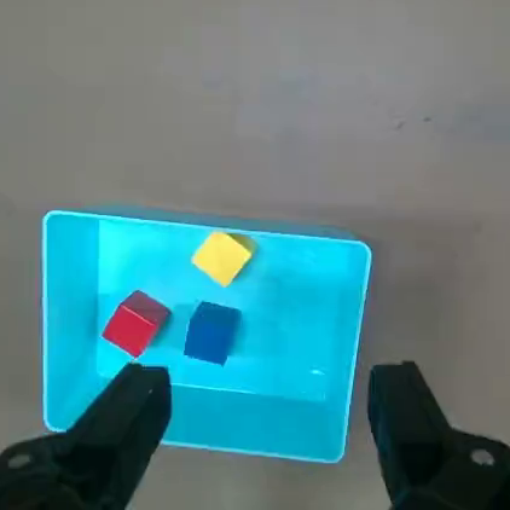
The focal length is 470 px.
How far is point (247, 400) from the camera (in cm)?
56.9
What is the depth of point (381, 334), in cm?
56.4
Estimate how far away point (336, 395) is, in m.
0.54
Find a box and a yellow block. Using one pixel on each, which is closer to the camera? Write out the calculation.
Box: at (311, 293), depth ≈ 55.5 cm
Yellow block: at (222, 258), depth ≈ 49.8 cm
Comparison: 49.8 < 55.5
Answer: yellow block
